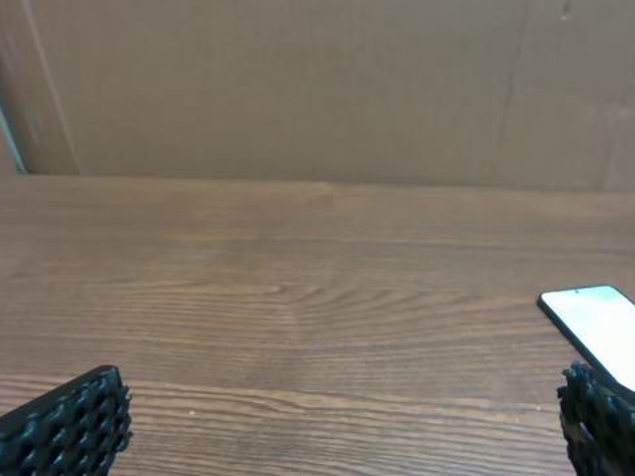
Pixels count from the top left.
nearer to lens (the spot at (x=218, y=259) / the spot at (x=212, y=425)): The spot at (x=212, y=425).
the spot at (x=114, y=308) z distance from camera: 0.39 m.
nearest to cam (the spot at (x=506, y=110)|the spot at (x=229, y=324)): The spot at (x=229, y=324).
estimated depth of the spot at (x=226, y=358): 0.33 m.
the spot at (x=155, y=69) observed depth: 0.61 m.
